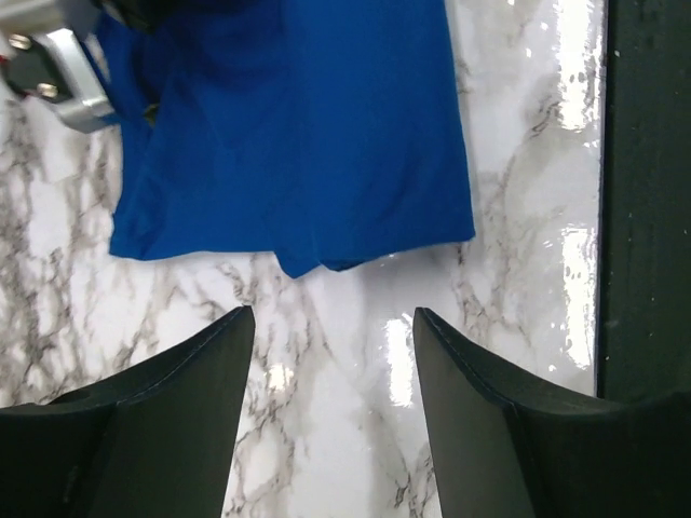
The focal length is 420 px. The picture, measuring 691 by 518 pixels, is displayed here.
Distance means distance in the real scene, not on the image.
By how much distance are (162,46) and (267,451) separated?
262 mm

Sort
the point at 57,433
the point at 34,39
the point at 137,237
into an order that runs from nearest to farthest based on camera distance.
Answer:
the point at 57,433
the point at 34,39
the point at 137,237

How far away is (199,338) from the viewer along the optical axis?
11.2cm

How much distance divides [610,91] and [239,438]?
0.957ft

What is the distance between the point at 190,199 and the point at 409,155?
0.142 metres

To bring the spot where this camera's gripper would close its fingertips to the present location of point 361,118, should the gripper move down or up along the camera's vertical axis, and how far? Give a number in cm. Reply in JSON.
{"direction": "up", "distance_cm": 8.8}

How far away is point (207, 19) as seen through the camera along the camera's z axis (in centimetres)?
24.4

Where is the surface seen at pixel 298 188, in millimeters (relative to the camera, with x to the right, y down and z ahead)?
(-29, -44, 244)

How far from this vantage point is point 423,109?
20.6cm

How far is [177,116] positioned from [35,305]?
19.0 centimetres

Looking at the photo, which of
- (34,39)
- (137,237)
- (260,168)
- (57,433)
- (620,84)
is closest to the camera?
(57,433)

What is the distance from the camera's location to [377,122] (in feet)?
0.655

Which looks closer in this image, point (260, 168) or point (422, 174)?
point (422, 174)

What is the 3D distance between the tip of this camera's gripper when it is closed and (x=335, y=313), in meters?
0.103

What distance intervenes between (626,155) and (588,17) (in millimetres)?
69

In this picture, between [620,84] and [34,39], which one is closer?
[34,39]

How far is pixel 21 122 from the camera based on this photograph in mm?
305

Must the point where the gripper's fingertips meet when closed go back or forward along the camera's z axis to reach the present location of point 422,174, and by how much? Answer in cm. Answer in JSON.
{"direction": "forward", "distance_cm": 5.7}

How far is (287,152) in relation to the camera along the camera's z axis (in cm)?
24.5

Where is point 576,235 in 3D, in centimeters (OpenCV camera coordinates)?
(11.5, -1.4, 21.2)

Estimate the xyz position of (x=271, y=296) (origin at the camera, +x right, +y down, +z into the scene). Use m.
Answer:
(-0.048, 0.020, 0.262)

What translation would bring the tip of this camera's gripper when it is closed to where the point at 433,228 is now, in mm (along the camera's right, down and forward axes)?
(48, -36, 59)

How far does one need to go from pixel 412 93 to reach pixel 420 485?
8.55 inches

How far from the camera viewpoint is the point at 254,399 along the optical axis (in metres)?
0.272

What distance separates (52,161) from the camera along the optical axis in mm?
301

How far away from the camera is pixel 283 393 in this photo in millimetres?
266

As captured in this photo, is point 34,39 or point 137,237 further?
point 137,237
